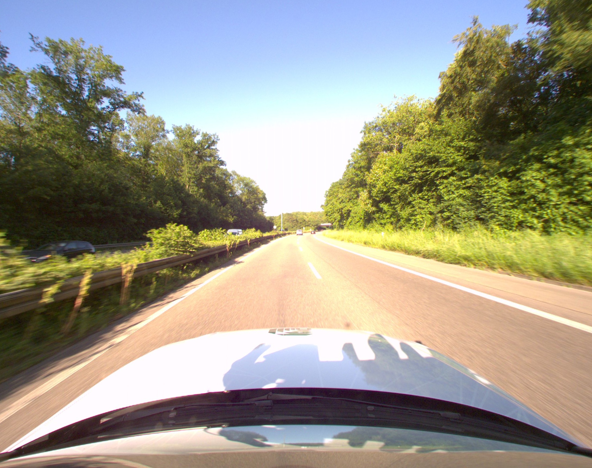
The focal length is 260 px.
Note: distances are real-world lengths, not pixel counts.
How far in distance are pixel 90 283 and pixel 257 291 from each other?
3.47m

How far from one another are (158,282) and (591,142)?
51.8 feet

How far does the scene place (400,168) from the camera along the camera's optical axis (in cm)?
2511

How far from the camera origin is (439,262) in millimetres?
12751

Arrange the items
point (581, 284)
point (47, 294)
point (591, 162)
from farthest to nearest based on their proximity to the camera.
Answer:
point (591, 162) > point (581, 284) > point (47, 294)

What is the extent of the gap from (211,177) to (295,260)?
53014 millimetres

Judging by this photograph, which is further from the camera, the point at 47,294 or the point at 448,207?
the point at 448,207

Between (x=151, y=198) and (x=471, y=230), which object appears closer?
(x=471, y=230)

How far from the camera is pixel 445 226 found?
20081 mm

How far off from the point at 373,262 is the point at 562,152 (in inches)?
347

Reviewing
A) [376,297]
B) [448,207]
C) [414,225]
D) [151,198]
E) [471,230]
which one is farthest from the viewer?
[151,198]

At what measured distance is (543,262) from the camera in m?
8.22

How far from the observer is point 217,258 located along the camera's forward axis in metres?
13.0

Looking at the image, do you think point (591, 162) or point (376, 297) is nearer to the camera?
point (376, 297)

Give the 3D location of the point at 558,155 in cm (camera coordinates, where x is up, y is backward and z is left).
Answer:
(323, -1128, -1094)

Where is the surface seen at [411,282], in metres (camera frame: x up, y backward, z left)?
(-1.41, -7.96, -3.43)

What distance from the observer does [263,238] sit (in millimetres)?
35543

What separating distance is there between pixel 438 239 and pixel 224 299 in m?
15.0

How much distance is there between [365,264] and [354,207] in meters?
41.1

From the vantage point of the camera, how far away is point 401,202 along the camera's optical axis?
83.0 ft

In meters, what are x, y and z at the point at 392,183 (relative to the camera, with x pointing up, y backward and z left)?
(4.94, -26.30, -9.53)

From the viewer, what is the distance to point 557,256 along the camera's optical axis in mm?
8050

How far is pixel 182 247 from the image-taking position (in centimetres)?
857
